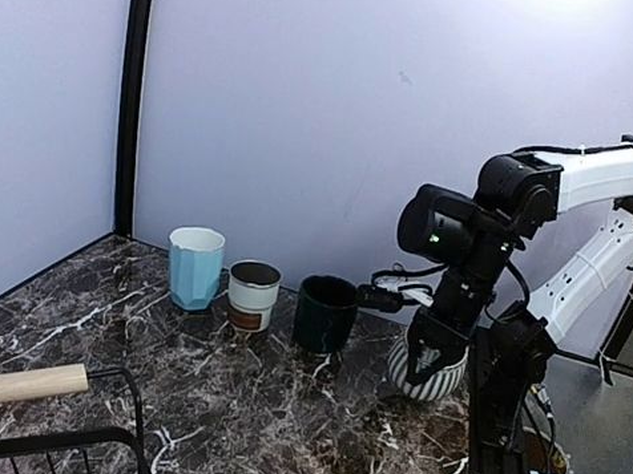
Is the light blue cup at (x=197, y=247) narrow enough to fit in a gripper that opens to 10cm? yes
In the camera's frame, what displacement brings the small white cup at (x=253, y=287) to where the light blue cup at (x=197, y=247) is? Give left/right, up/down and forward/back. 8.8cm left, 5.8cm up and 5.6cm forward
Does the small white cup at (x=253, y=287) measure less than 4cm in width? no
